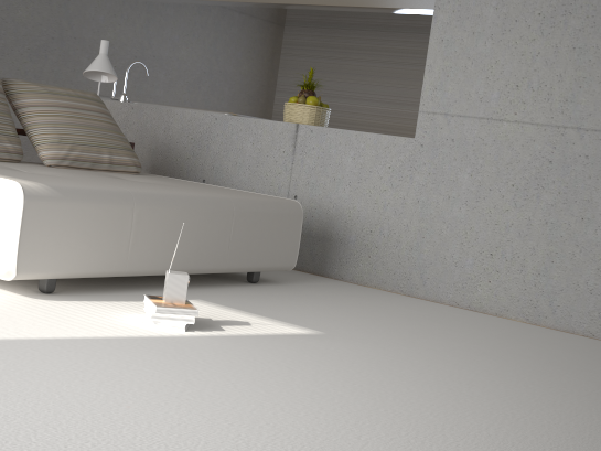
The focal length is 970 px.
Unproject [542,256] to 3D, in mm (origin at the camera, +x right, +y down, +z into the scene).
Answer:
(1437, 183, 5762)

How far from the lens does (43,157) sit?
5.87 meters

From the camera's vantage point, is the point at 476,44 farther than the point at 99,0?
No

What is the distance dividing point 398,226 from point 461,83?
100 cm

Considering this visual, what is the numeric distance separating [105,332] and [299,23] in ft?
27.9

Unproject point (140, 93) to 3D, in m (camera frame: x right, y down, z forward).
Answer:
(-1.67, -1.38, 10.23)

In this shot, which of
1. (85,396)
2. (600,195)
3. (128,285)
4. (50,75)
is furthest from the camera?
(50,75)

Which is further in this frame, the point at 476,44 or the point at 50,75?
the point at 50,75

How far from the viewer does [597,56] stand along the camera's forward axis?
18.3 feet

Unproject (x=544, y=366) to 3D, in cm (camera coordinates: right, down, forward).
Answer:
(113, 65, 449)

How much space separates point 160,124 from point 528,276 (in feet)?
10.5

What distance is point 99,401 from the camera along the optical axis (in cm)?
295

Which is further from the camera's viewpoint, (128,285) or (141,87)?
(141,87)

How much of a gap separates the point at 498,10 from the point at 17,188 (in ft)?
10.4

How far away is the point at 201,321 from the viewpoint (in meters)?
4.44

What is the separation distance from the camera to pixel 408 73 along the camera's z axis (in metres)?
11.0

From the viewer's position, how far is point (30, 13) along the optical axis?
29.4 feet

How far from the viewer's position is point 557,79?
5.73m

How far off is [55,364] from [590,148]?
3.51 m

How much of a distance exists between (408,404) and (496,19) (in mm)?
3264

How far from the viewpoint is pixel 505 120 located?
591 centimetres

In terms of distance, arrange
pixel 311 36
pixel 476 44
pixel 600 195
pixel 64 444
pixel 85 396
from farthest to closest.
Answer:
pixel 311 36, pixel 476 44, pixel 600 195, pixel 85 396, pixel 64 444

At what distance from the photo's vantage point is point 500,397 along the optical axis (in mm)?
3734
